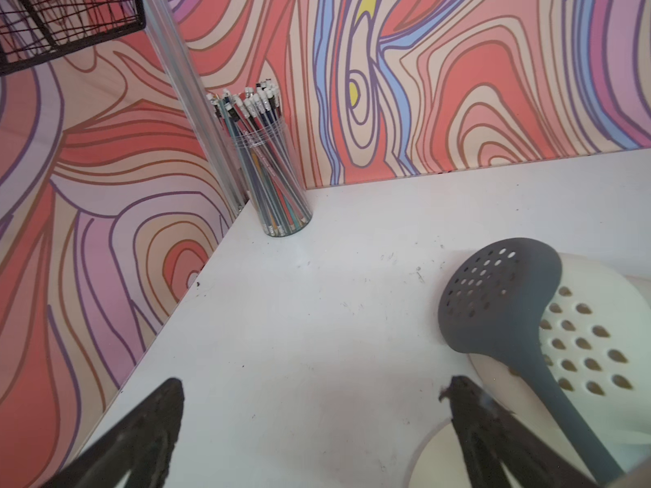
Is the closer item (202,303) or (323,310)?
(323,310)

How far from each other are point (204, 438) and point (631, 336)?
0.299 m

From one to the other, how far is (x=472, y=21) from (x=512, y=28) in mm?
50

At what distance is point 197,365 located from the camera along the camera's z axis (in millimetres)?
283

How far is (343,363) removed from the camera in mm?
252

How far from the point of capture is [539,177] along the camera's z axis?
0.383 metres

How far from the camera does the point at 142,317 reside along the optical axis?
368 millimetres

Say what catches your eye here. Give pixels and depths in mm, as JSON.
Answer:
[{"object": "grey perforated silicone skimmer", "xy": [499, 295], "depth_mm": 200}, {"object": "cream perforated skimmer", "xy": [619, 312], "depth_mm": 163}]

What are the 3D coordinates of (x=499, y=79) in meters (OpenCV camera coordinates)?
(0.246, -0.218, 0.393)

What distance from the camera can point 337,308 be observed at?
29.9 centimetres

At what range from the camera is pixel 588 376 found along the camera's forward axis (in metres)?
0.155

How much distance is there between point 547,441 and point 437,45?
0.428 metres

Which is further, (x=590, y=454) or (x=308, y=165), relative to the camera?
(x=308, y=165)

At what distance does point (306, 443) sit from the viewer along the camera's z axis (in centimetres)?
21.1

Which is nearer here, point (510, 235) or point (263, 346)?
point (263, 346)

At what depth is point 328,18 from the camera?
1.259 ft

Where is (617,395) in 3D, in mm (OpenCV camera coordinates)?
(149, 73, 147)

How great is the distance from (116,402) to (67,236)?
0.175m
